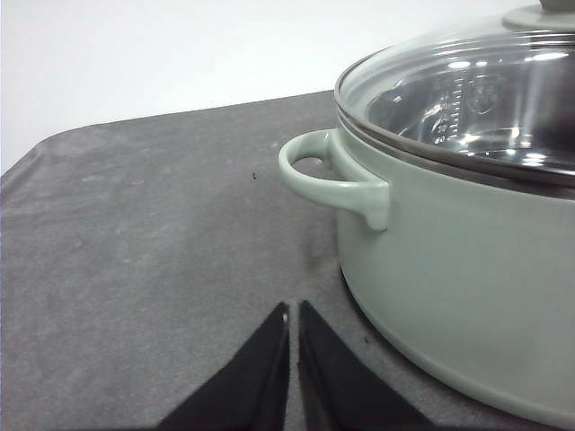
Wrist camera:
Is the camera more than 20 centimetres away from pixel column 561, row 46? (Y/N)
Y
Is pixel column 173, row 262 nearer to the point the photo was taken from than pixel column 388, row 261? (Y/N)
N
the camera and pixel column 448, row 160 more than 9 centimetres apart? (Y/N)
Y
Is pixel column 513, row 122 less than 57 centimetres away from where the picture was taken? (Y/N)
Y
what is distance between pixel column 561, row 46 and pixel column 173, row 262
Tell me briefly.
I get 34.3 centimetres.
